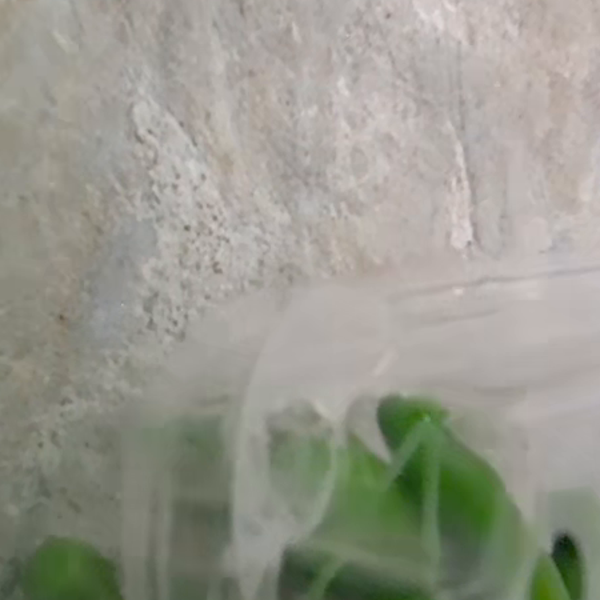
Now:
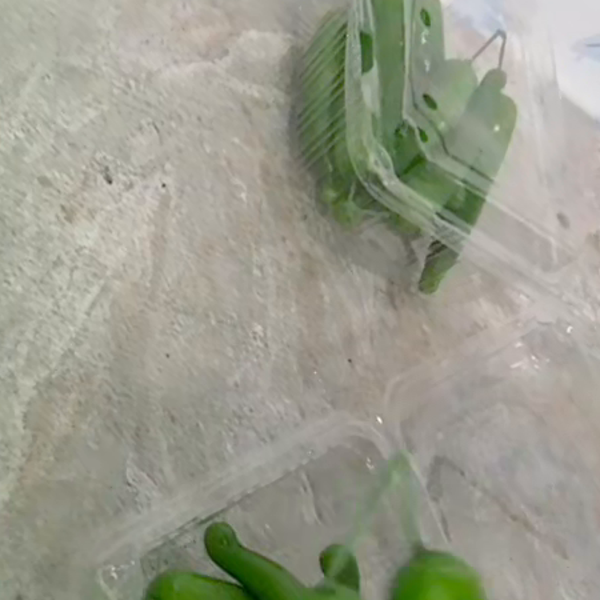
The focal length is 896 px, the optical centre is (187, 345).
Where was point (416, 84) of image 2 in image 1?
out of view
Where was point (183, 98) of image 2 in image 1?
out of view
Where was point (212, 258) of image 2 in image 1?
out of view
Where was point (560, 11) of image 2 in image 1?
out of view
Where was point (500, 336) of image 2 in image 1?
out of view
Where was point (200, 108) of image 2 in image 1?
out of view
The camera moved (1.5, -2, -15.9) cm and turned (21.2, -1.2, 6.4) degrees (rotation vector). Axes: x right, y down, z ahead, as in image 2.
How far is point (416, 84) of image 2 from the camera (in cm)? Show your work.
Match in image 1: out of view, so can't triangulate
Estimated depth: about 39.5 cm
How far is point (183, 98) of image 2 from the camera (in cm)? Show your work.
Match in image 1: out of view, so can't triangulate
Estimated depth: about 37.5 cm
